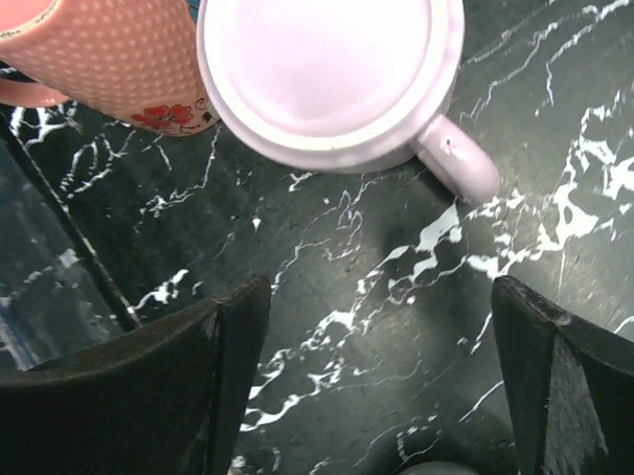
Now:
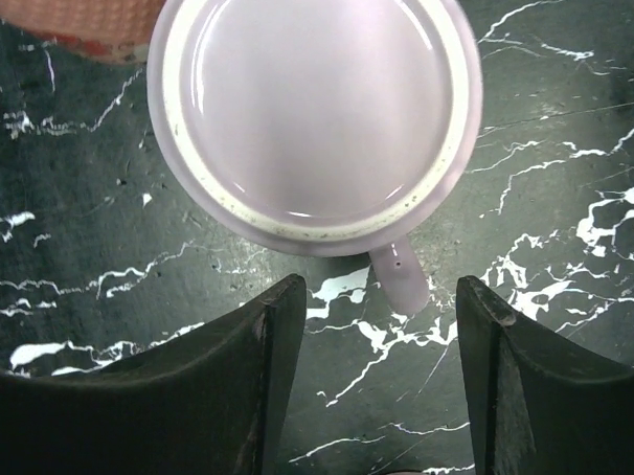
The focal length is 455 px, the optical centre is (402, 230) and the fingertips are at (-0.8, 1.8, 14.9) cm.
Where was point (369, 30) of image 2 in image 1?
out of view
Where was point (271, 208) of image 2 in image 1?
[320, 127]
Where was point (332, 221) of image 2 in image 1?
[372, 119]
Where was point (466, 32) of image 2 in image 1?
out of view
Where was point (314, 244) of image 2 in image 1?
[365, 146]
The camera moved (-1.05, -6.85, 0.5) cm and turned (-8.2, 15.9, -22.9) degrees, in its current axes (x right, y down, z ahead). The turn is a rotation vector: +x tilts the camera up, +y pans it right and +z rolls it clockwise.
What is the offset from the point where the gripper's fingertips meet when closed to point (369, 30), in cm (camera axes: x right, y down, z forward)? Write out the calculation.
Match in image 1: out of view, so can't triangulate
Depth ~ 13.4 cm
Right of the camera = (x - centre x) * depth / focal length = (369 - 402) * 13.4 / 455 = -1.0 cm
Down from the camera = (y - centre y) * depth / focal length = (30 - 230) * 13.4 / 455 = -5.9 cm
Offset = (right, down, depth) - fingertips = (-1.0, -5.9, 13.4) - (-0.8, 1.8, 14.9) = (-0.2, -7.7, -1.5) cm
Would the fingertips close on that exact spot? no
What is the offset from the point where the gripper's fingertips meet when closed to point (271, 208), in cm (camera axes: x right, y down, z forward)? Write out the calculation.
Match in image 1: (320, 127)
Lens distortion: small
Corrected for the turn = (320, 127) rotated by (8.2, -15.9, 22.9) degrees = (244, -9)
Shift in y = -9 - 208 = -217 px
Pixels from centre = -9 - 230 = -239 px
Depth = (focal length * move down - pixels from centre * move ahead) / shift = (455 * (-6.85) - (-239) * 0.5) / (-217) = (-3116.75 - (-119.5)) / (-217) = -2997.25 / (-217) = 13.8 cm
Right of the camera = (x - centre x) * depth / focal length = (271 - 402) * 13.8 / 455 = -4.0 cm
Down from the camera = (y - centre y) * depth / focal length = (208 - 230) * 13.8 / 455 = -0.7 cm
Offset = (right, down, depth) - fingertips = (-4.0, -0.7, 13.8) - (-0.8, 1.8, 14.9) = (-3.2, -2.5, -1.1) cm
Would the fingertips close on that exact spot? no
